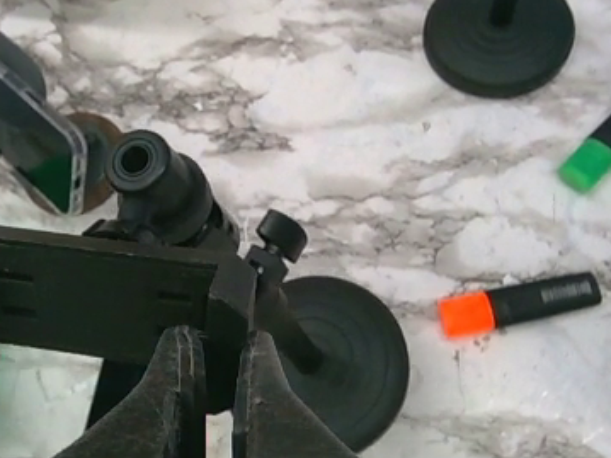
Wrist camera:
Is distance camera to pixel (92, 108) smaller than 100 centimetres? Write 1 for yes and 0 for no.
1
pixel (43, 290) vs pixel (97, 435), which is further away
pixel (43, 290)
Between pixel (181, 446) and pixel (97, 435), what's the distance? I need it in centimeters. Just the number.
1.1
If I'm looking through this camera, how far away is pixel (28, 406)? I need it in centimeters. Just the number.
48.5
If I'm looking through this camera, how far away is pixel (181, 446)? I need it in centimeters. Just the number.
8.9
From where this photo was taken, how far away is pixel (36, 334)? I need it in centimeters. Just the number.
15.1
